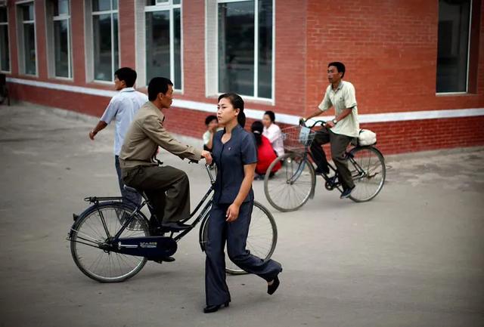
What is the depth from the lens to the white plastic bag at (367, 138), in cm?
1003.1
